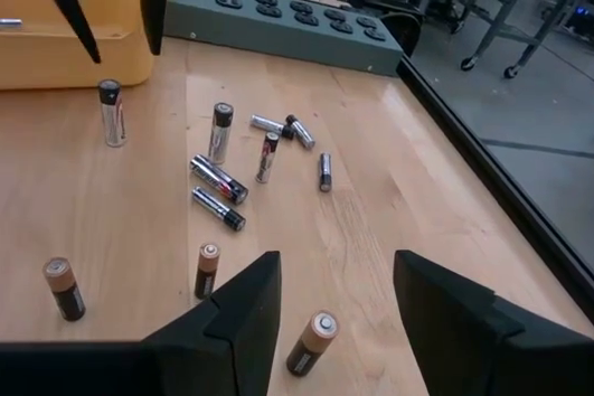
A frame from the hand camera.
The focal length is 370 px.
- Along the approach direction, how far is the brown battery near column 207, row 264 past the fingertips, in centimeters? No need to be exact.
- approximately 7 cm
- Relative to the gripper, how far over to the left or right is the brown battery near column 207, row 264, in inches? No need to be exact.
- 2 in left
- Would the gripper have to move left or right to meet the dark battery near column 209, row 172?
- left
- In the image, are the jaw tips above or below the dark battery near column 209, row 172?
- below
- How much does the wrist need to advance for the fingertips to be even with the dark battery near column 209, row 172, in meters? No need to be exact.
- approximately 0.16 m
